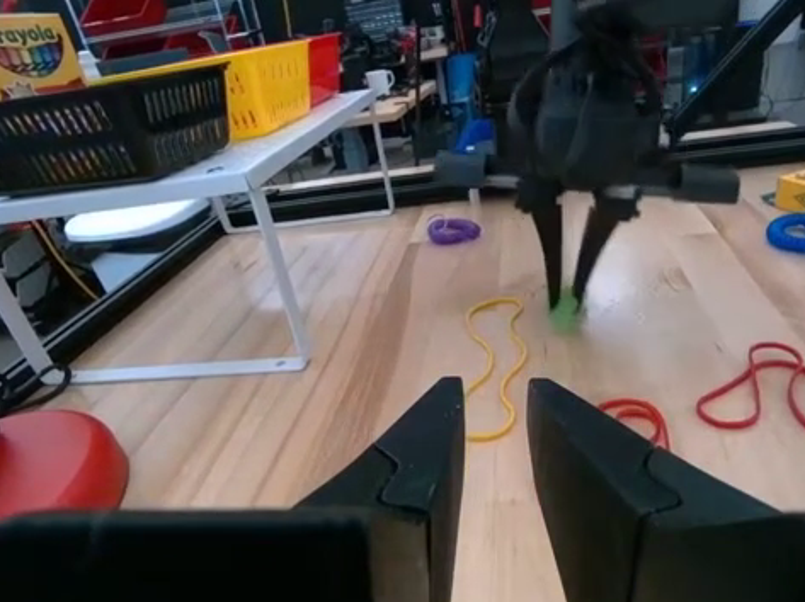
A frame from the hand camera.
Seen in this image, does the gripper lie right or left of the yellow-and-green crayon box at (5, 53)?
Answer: right
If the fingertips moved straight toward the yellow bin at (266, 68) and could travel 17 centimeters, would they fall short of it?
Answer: yes
